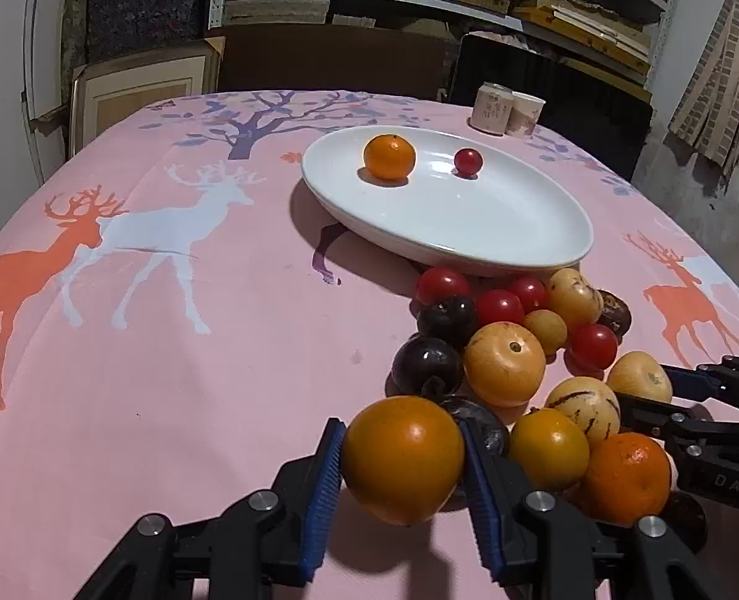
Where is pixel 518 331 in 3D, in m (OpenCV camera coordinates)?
(0.074, 0.015, 0.178)

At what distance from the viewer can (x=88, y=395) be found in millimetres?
143

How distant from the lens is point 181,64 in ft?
3.505

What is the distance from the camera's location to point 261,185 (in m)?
0.326

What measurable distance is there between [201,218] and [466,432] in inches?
9.92

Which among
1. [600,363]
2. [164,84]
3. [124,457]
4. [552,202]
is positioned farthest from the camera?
[164,84]

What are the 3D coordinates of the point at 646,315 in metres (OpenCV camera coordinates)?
(0.233, 0.008, 0.260)

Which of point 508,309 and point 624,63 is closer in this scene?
point 508,309

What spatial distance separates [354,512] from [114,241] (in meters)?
0.248

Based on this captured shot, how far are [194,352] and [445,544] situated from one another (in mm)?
146

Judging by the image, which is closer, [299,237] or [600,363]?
[600,363]

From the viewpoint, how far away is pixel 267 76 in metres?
1.197

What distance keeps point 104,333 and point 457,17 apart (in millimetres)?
1616

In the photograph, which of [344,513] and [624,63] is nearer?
[344,513]

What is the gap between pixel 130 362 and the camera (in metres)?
0.163

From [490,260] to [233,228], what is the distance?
181 mm

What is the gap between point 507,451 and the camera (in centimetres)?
13.6

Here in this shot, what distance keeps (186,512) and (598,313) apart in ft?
0.799

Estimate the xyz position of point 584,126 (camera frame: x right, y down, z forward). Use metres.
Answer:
(0.904, -0.781, 1.336)

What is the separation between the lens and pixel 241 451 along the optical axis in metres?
0.142

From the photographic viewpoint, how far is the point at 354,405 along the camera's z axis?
0.555 feet

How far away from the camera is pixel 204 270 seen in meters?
0.226

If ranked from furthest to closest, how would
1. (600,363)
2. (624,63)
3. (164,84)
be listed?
(624,63), (164,84), (600,363)
